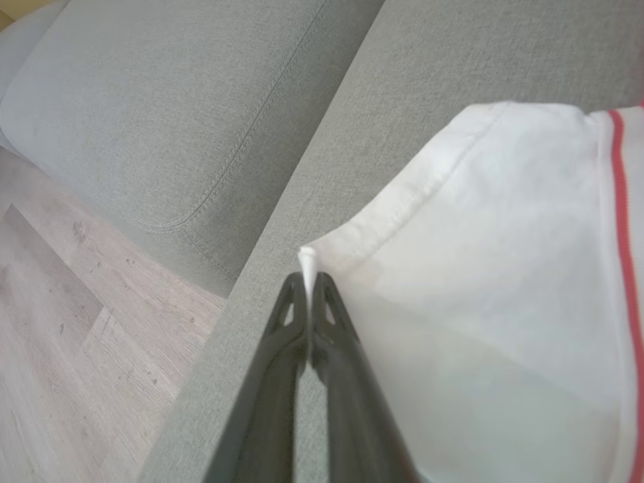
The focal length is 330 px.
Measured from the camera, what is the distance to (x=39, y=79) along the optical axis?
691 millimetres

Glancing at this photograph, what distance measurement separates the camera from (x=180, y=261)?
36.8cm

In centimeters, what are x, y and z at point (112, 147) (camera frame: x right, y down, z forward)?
(-27.4, -12.3, 41.5)

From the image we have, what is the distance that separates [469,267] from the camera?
147 mm

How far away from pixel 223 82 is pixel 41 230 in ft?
4.481

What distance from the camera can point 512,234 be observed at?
14.7 cm

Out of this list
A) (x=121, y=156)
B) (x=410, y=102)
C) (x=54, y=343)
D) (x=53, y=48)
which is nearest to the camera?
(x=410, y=102)

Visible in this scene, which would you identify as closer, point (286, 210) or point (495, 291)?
point (495, 291)

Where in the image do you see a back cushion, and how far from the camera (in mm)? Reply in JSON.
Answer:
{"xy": [147, 114], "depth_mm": 393}

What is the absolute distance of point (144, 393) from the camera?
2.343 ft

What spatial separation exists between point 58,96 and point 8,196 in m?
1.513

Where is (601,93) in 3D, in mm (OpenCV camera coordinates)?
(126, -67, 150)

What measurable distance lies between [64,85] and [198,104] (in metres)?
0.433

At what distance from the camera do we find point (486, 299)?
0.140 meters

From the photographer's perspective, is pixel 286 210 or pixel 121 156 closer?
pixel 286 210

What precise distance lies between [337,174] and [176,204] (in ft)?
0.663

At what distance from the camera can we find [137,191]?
14.51 inches

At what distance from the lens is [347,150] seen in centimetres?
22.2
